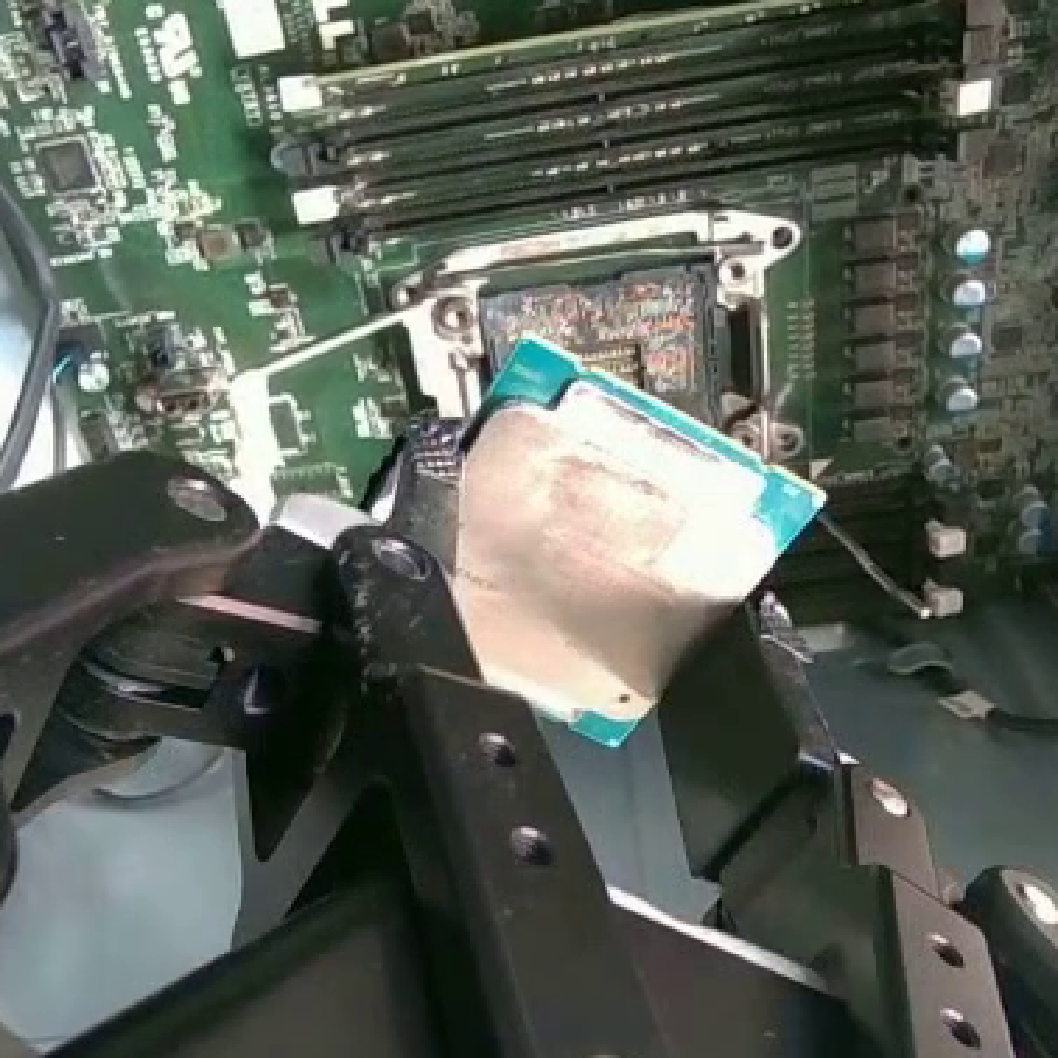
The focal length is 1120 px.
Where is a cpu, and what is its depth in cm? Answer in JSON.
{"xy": [619, 558], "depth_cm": 14.5}
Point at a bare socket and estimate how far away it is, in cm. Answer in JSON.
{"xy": [600, 331], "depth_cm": 28.4}
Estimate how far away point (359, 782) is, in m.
0.09
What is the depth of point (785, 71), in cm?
25.1
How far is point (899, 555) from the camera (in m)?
0.32
